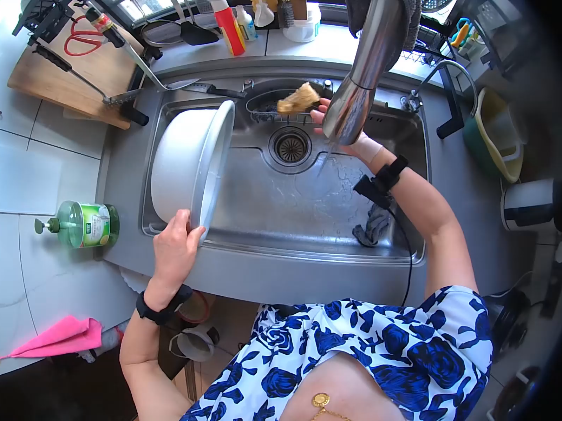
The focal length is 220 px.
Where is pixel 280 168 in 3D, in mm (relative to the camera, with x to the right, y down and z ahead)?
(0, -137, 690)

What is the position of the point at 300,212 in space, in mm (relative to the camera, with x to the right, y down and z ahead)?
(60, 8, 676)

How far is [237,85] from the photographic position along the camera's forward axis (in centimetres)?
49.5

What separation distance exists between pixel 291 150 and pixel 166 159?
51.5cm

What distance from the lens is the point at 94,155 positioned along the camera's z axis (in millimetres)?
468

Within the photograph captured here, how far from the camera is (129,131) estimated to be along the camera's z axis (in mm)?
491

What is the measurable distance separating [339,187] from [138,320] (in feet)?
2.069

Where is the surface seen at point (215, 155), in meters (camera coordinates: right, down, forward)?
(-0.174, -0.150, 0.552)

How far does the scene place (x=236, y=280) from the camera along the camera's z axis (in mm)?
453

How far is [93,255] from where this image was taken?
0.485m

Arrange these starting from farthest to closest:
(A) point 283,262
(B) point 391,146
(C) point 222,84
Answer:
(B) point 391,146 → (C) point 222,84 → (A) point 283,262

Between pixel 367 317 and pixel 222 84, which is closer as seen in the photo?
pixel 367 317

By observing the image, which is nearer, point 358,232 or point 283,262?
point 283,262

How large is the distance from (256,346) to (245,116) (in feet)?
2.024

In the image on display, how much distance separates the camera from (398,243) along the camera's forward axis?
628mm

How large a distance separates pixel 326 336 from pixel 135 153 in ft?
2.080

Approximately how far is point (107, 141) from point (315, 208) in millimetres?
707

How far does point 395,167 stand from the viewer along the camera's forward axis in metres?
0.323

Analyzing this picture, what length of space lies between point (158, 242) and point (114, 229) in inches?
15.25

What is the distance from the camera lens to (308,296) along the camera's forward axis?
44.6 centimetres

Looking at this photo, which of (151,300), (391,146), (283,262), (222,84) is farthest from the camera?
(391,146)

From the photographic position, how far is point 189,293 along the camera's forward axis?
339mm
